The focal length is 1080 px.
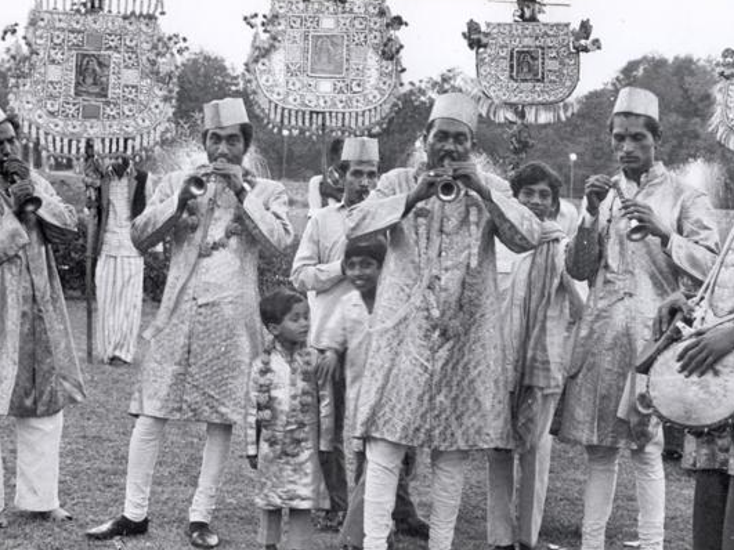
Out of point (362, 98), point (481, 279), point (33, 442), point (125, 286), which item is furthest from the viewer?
point (125, 286)

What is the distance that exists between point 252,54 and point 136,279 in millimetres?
3242

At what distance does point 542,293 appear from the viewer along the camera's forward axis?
5811 mm

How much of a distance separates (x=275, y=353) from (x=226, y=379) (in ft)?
1.00

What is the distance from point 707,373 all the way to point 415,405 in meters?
1.49

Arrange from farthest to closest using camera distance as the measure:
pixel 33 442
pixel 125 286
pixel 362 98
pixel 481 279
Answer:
pixel 125 286
pixel 362 98
pixel 33 442
pixel 481 279

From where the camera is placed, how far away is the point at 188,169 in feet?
18.7

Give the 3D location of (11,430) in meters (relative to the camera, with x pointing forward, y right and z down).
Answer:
(8.32, -2.69, 1.18)

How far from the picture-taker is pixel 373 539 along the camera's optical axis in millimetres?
4853

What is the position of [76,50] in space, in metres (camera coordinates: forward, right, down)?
(10.67, -2.84, -2.20)

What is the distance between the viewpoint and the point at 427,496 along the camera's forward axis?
7012 millimetres

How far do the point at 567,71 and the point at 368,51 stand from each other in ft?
6.18

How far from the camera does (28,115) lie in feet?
34.8

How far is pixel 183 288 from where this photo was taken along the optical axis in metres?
5.67

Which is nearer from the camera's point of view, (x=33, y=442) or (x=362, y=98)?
(x=33, y=442)

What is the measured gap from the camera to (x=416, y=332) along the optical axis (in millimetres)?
4910

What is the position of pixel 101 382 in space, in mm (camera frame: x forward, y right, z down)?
(10751, -2608, 1053)

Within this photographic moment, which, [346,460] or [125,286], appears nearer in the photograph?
[346,460]

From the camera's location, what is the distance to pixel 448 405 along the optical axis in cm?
486

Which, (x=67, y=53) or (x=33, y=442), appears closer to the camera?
(x=33, y=442)

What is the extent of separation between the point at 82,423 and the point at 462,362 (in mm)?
4714

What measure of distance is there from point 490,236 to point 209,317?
154 centimetres

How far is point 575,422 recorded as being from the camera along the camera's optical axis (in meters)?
5.10
